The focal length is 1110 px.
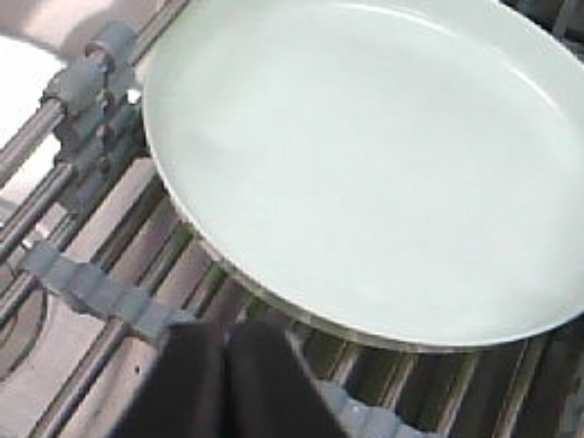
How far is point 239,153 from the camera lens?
0.38 metres

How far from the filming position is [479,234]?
37.2 cm

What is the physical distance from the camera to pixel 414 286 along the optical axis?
35.5 centimetres

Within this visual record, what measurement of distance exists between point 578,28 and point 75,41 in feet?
0.93

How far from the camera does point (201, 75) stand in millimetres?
395

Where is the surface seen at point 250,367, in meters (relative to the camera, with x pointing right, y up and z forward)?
(-0.004, -0.014, 0.105)

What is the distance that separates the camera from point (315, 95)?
401 millimetres

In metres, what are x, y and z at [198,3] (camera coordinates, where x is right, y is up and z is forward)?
(-0.034, 0.079, 0.400)

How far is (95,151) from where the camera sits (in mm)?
368

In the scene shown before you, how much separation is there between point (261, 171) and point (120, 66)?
61 millimetres

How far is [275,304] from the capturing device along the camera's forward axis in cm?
34.4

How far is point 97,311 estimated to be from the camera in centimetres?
34.7

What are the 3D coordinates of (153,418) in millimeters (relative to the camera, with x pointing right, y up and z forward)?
(-12, -17, 94)

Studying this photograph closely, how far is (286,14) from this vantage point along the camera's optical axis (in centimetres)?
41.7
